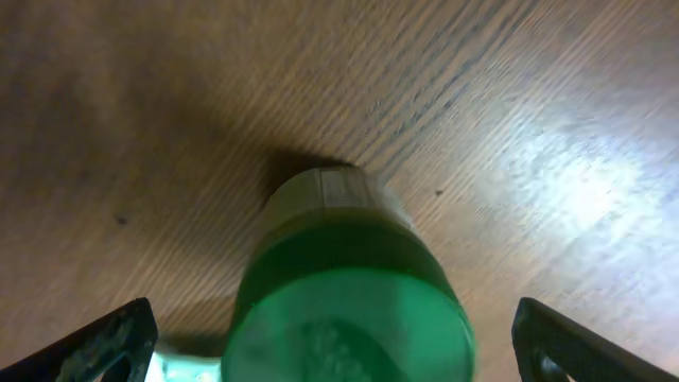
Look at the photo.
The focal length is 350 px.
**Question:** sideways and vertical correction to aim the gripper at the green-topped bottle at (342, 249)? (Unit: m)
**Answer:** right by 0.002, up by 0.024

